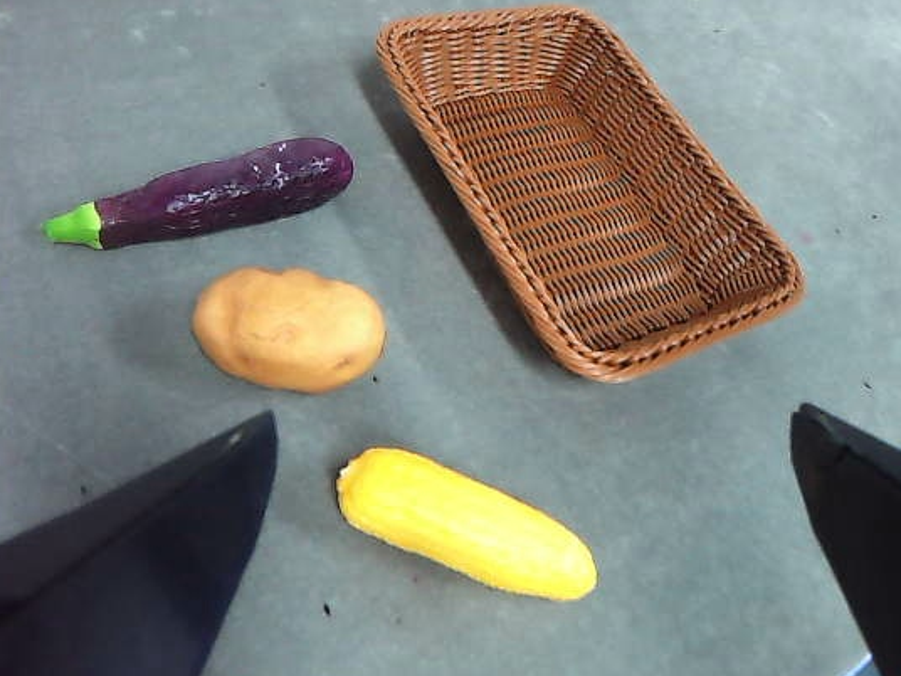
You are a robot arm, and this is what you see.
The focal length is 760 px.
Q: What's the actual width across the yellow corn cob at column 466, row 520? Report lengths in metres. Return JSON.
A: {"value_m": 0.04}
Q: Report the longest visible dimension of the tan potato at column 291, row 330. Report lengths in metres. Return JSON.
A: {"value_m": 0.09}
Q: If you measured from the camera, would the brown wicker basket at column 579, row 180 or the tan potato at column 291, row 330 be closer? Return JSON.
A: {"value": "tan potato"}
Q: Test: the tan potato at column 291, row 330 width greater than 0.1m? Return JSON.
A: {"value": false}
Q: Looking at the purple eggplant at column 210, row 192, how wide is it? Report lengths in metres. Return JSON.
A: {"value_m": 0.04}
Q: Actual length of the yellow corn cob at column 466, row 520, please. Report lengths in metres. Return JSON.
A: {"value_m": 0.14}
